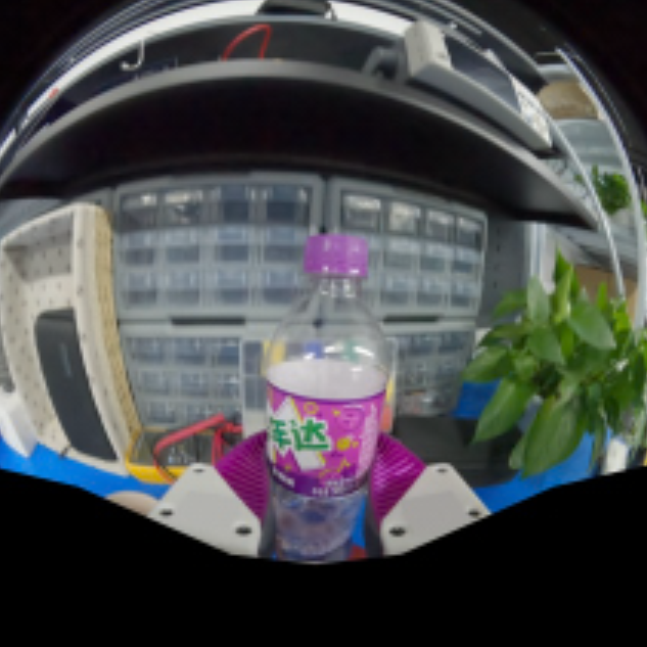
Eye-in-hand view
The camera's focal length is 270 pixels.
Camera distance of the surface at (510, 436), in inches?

It's roughly 11.1 inches from the lens.

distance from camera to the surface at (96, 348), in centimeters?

21.5 centimeters.

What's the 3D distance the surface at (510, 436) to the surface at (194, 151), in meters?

Looks like 0.647 meters.

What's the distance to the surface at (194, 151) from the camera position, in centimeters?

Looks like 33.0 centimeters.

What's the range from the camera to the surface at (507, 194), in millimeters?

407 millimeters, roughly.

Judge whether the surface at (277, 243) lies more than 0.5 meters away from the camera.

No.

